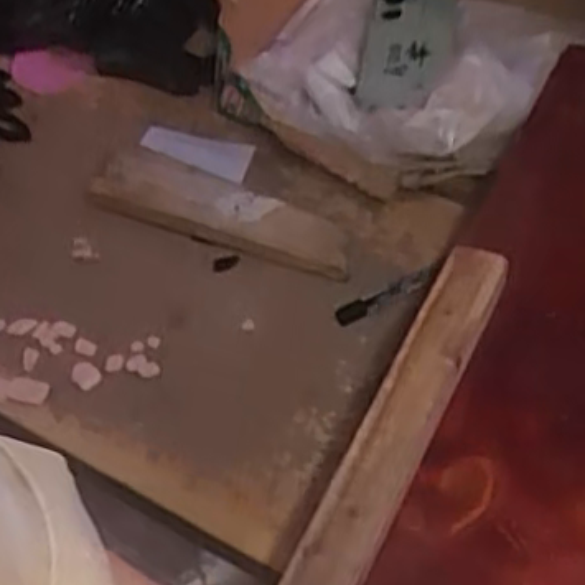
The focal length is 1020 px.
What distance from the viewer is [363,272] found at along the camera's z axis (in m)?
0.857

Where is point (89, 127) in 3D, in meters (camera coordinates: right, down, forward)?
(-0.187, -0.152, 0.940)

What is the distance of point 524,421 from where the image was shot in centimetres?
56.1

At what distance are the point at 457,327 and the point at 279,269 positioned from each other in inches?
11.48

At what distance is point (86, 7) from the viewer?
40.99 inches

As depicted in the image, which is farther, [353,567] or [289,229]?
[289,229]

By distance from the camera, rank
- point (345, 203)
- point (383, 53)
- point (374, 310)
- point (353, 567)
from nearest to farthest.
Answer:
1. point (353, 567)
2. point (374, 310)
3. point (345, 203)
4. point (383, 53)

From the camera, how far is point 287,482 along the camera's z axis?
2.370 feet

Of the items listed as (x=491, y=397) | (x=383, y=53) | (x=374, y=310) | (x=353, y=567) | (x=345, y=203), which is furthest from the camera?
(x=383, y=53)

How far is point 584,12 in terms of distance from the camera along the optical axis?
942 millimetres

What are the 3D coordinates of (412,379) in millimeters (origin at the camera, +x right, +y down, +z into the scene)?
(65, 47, 553)

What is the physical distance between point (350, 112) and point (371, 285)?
0.594ft

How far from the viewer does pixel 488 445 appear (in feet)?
1.805

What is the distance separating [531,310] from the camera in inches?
24.12

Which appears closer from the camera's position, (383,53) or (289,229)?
(289,229)

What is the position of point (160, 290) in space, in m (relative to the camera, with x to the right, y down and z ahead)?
(-0.110, -0.001, 0.843)

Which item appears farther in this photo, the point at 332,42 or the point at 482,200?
the point at 332,42

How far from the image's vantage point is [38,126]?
0.958 meters

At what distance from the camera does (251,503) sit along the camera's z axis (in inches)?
28.18

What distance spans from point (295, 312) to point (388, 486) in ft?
1.046

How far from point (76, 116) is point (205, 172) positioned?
154 mm

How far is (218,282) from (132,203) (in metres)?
0.111

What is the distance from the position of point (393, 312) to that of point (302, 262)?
0.092 m
